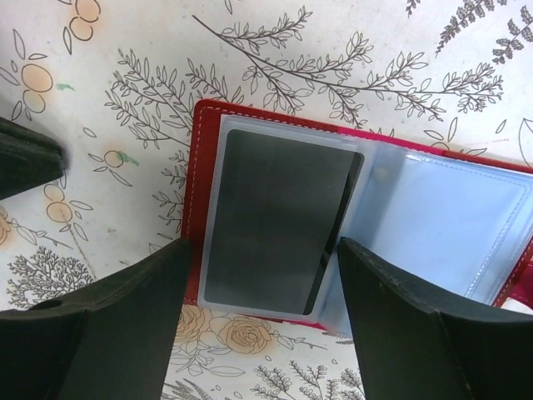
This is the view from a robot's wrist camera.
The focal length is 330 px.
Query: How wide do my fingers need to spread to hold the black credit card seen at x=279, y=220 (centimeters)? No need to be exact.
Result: Roughly 6 cm
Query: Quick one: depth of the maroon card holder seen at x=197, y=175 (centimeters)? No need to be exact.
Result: Roughly 14 cm
